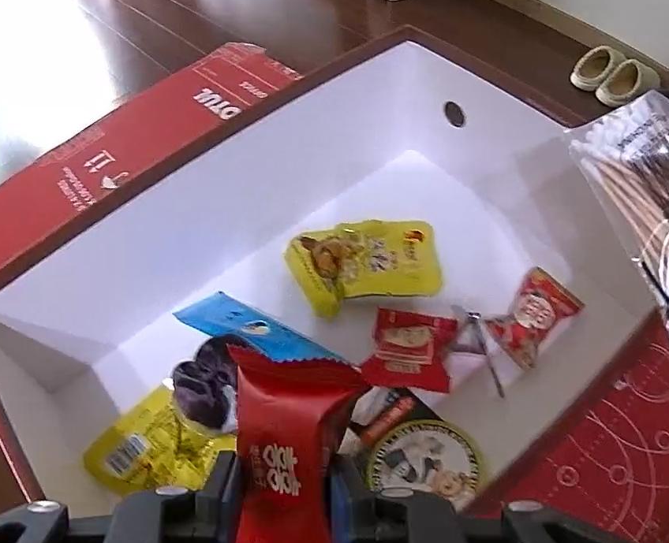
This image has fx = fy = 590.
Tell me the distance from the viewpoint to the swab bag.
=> The camera is 20.8 centimetres from the swab bag.
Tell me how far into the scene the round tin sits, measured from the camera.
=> Somewhere near 31.9 centimetres.
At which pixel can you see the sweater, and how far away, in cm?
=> I'd need a view that shows the sweater, and this one doesn't.
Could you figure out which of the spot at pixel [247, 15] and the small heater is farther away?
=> I can't see the small heater here.
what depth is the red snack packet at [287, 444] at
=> Roughly 14.3 centimetres.
